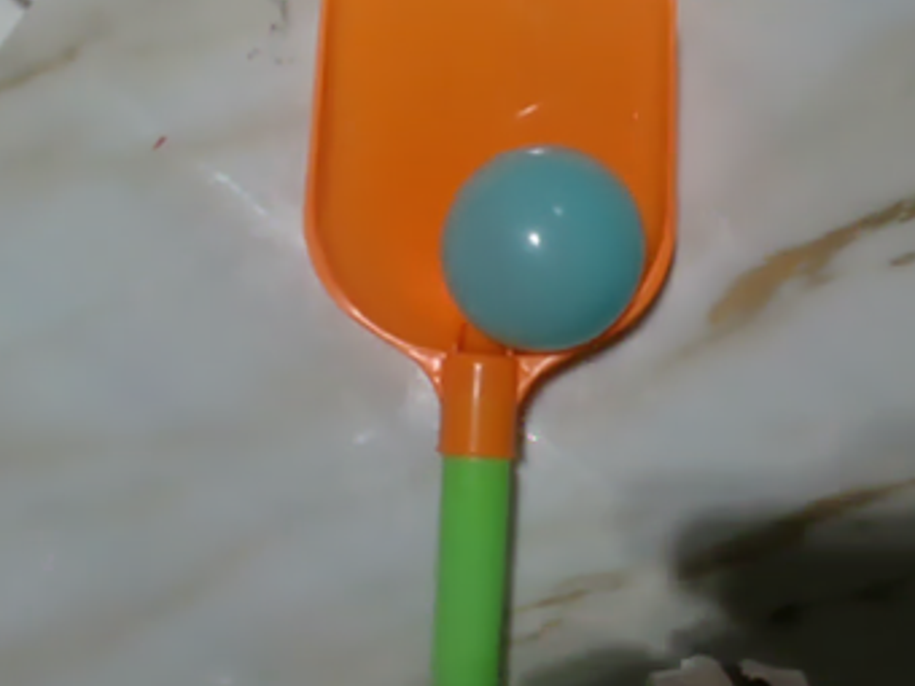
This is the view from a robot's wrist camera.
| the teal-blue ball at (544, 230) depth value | 305 mm |
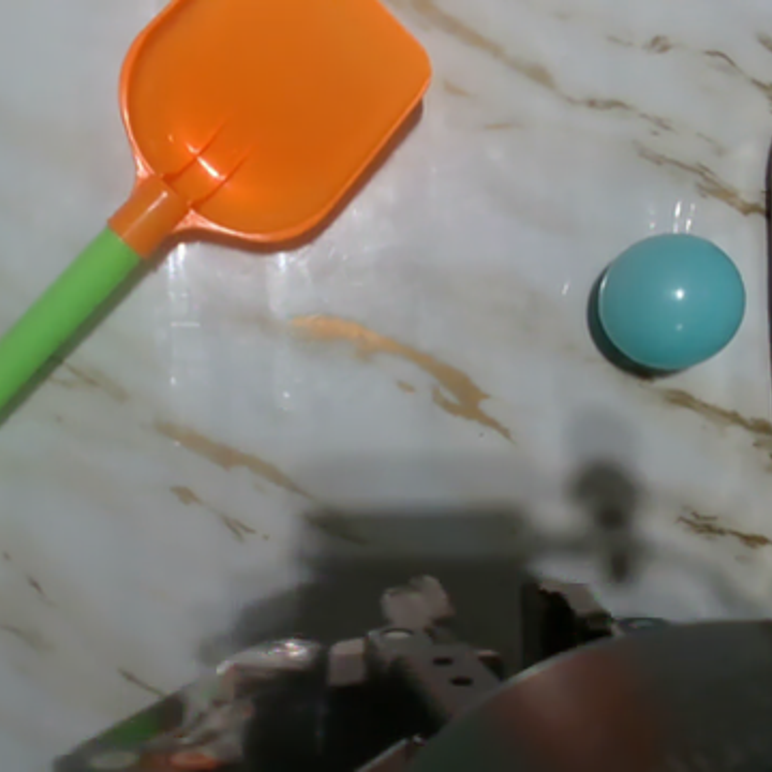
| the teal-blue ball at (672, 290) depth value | 381 mm |
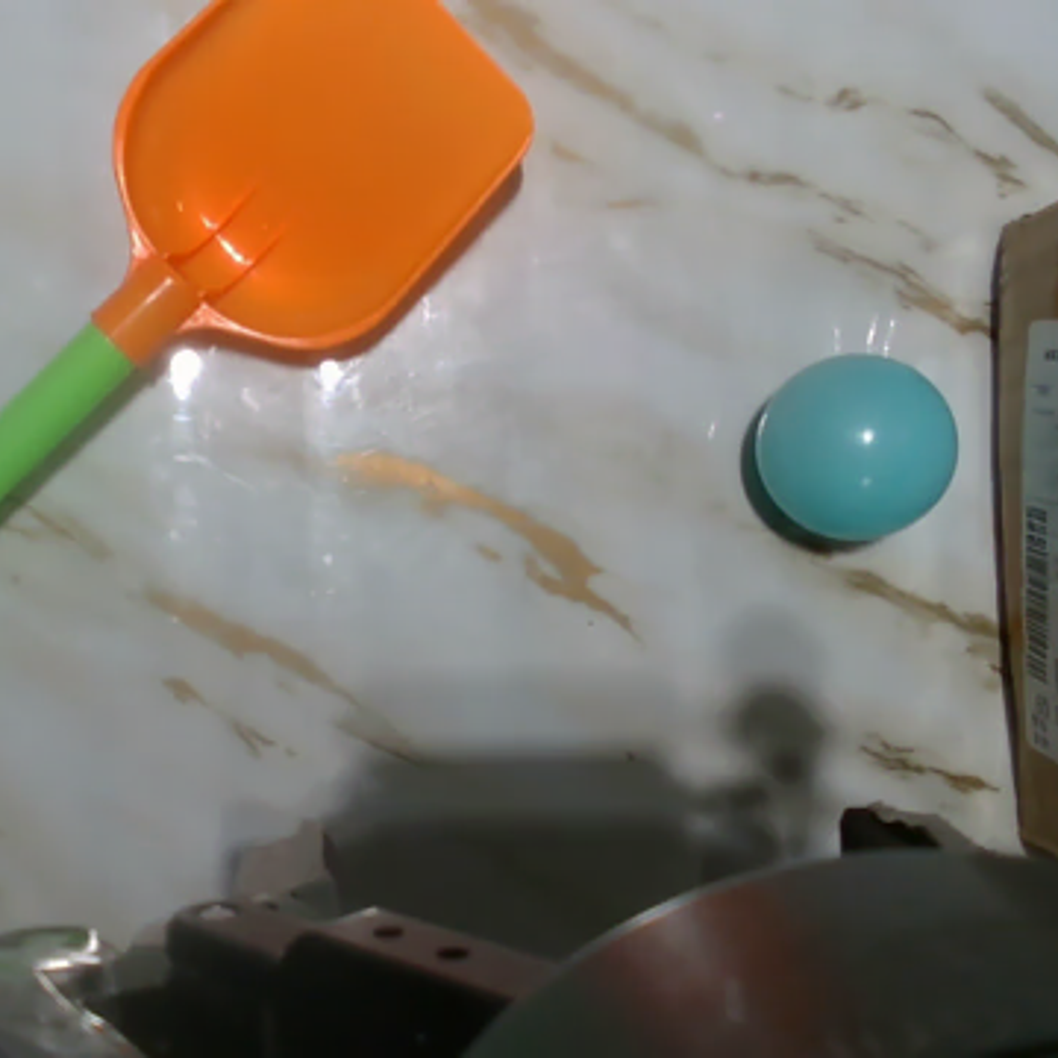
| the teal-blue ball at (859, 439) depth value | 381 mm |
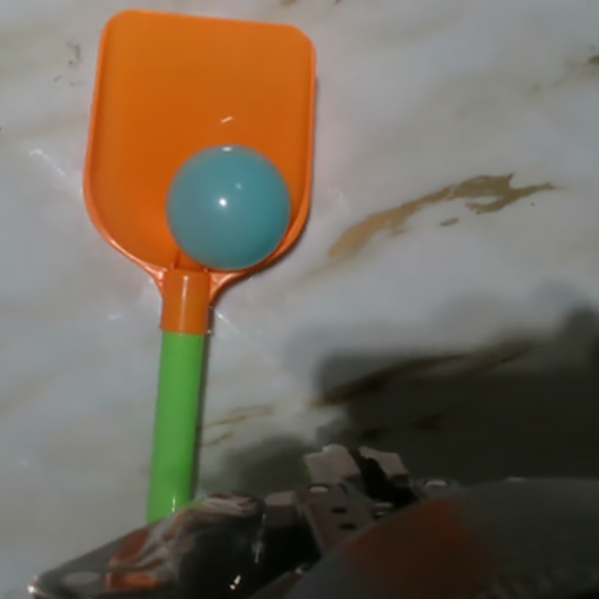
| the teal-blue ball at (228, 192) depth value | 309 mm |
